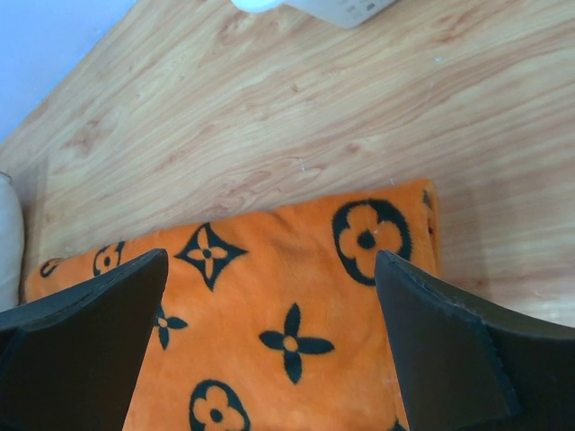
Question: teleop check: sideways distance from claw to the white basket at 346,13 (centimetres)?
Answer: right 5 centimeters

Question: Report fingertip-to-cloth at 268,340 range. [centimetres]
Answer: 13 centimeters

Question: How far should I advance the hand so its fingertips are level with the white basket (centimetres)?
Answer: 19 centimeters

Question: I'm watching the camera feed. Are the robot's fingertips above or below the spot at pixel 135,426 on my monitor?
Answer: above

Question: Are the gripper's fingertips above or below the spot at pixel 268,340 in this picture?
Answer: above

